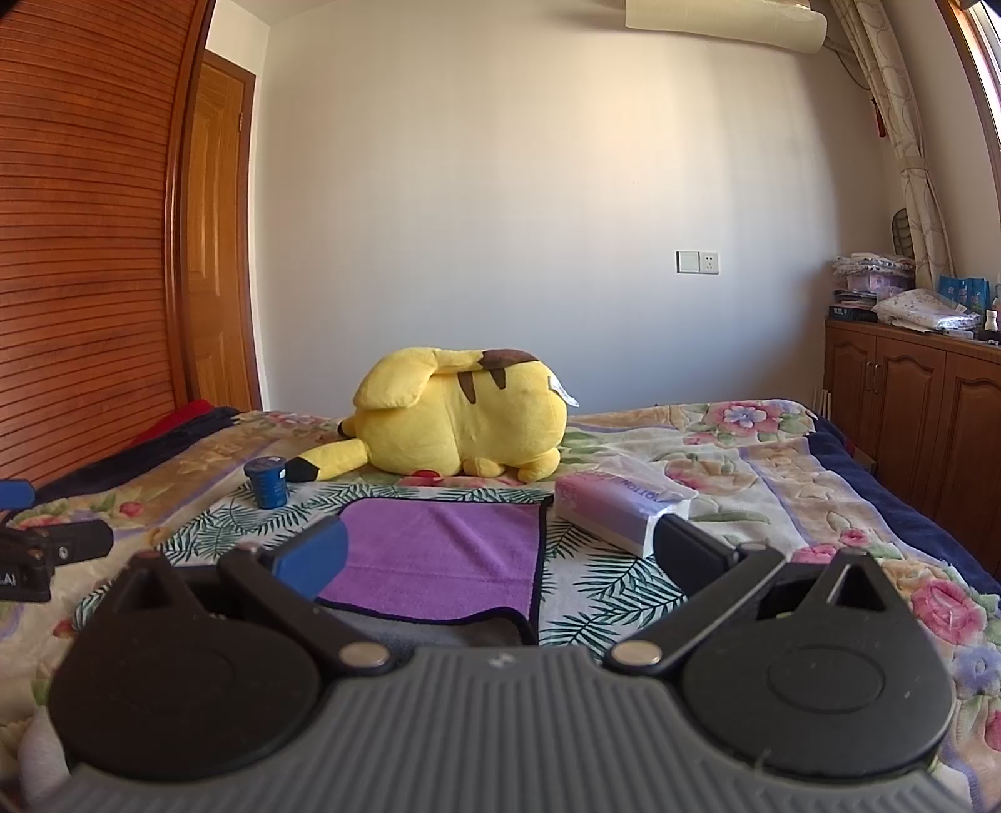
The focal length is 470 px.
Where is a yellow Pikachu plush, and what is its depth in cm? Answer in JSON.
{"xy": [477, 413], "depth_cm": 78.9}
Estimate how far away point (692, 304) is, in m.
1.646
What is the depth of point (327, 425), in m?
1.093
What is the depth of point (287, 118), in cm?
167.3
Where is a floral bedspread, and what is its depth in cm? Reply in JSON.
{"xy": [752, 469], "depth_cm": 72.9}
